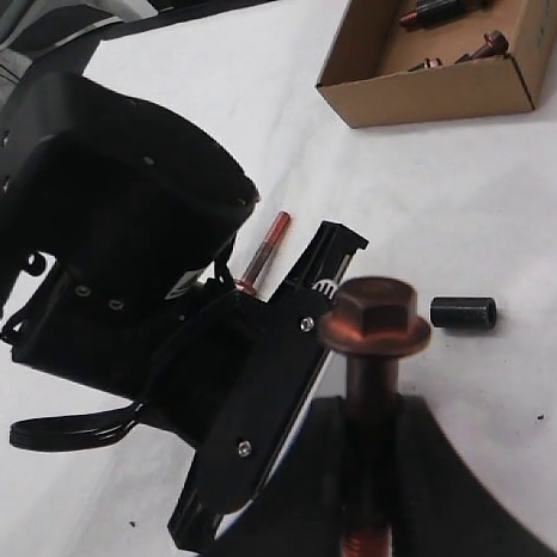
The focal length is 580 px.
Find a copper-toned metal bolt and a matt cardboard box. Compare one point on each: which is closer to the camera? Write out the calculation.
Copper-toned metal bolt: pixel (372, 313), depth ≈ 8.9 cm
Matt cardboard box: pixel (432, 95), depth ≈ 38.0 cm
Comparison: 8.9 < 38.0
Closer to the camera: copper-toned metal bolt
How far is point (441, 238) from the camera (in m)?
0.361
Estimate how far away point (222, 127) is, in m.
0.527
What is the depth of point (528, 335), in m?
0.308
